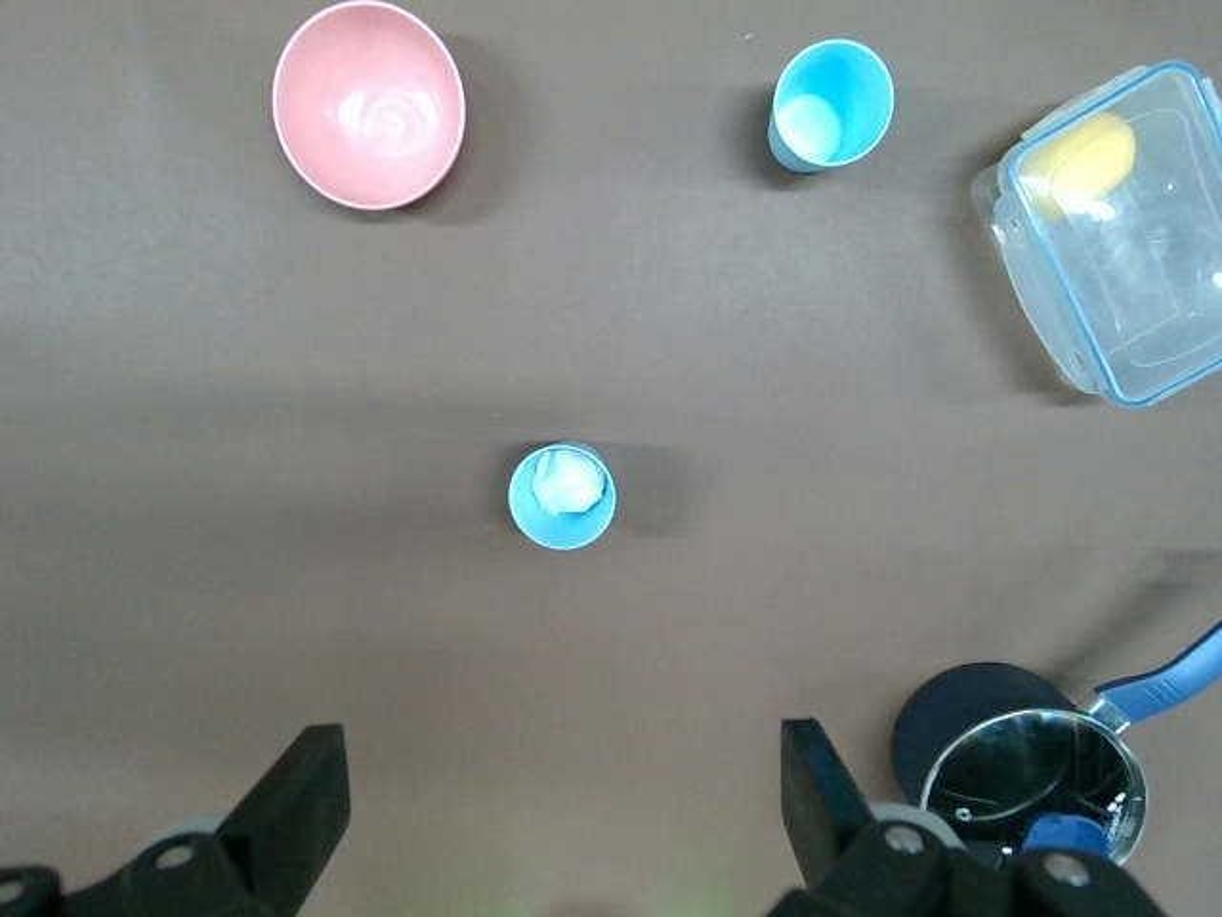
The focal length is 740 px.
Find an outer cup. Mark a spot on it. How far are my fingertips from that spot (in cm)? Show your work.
Where the fingertips would meet: at (567, 730), depth ≈ 16.4 cm
Outer cup: at (833, 100), depth ≈ 53.3 cm
Ahead = object depth - fingertip depth = 53.3 - 16.4 = 36.9 cm
Right of the fingertips ≈ 16.9 cm
Down from the fingertips ≈ -32.2 cm
Distance = sqrt(ahead^2 + right^2 + down^2) = sqrt(36.9^2 + 16.9^2 + (-32.2)^2) = 51.8 cm
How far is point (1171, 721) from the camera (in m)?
0.632
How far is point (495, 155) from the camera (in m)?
0.560
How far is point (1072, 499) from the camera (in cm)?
59.8
